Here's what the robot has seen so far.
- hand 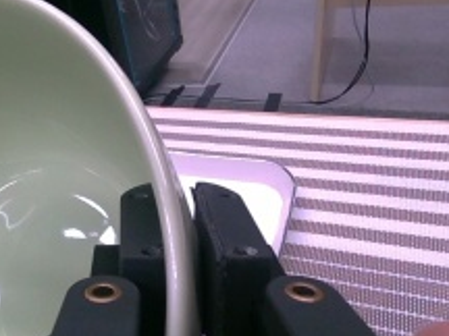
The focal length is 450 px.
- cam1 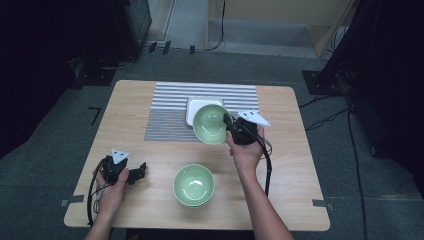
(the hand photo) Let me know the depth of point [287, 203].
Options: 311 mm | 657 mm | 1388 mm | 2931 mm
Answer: 311 mm
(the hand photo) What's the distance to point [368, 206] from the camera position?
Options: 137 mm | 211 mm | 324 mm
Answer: 324 mm
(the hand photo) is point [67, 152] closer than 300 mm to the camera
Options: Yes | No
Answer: Yes
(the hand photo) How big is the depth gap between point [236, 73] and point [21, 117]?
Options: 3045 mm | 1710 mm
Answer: 1710 mm
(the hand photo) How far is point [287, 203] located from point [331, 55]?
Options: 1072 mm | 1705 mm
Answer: 1705 mm
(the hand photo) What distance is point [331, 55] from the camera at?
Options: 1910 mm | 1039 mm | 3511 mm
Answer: 1910 mm
